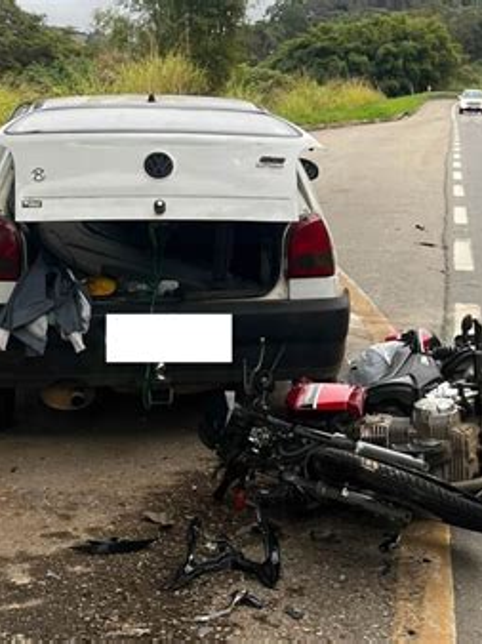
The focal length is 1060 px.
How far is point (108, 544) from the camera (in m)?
3.617
